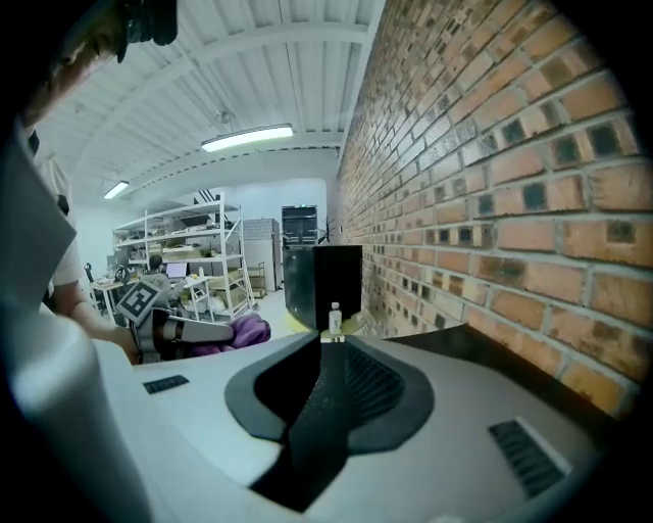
1. what depth is the spot at column 243, row 172 at
A. 4.68 m B. 2.51 m C. 8.71 m D. 16.22 m
B
2. Who's closer to the camera, the spot at column 250, row 203 or the spot at column 403, row 338?
A. the spot at column 403, row 338 B. the spot at column 250, row 203
A
3. I'd like the distance from the camera to the spot at column 197, row 212.
A. 2.23 m B. 3.59 m
A
4. is the spot at column 255, row 328 further away than 0.12 m from cam
A. No B. Yes
B
5. If you measured from the camera, would the spot at column 289, row 174 or the spot at column 451, row 316 be closer?
A. the spot at column 451, row 316 B. the spot at column 289, row 174
A
6. Distance between the spot at column 243, row 172 and the spot at column 403, row 338 please
A. 3.38 m B. 1.65 m C. 14.28 m D. 6.95 m
A
